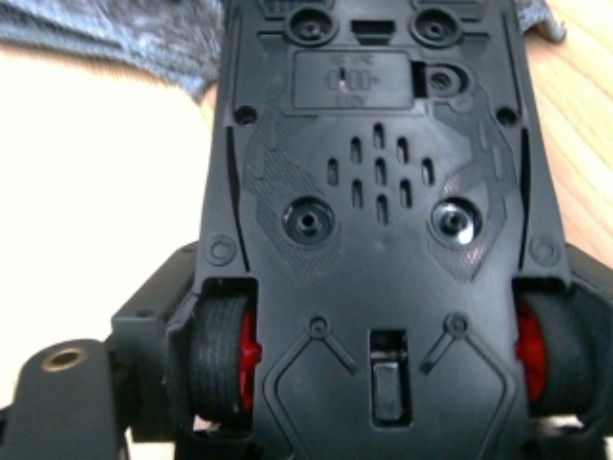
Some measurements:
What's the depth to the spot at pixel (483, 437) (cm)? 6.1 centimetres.
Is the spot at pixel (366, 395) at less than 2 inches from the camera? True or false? False.
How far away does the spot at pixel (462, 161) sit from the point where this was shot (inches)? 2.9 inches.
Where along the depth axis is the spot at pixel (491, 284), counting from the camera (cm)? 6.9 centimetres.
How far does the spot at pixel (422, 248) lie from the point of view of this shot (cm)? 7.1 centimetres.
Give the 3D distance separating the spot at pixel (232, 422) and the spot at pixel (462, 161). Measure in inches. 2.4 inches.
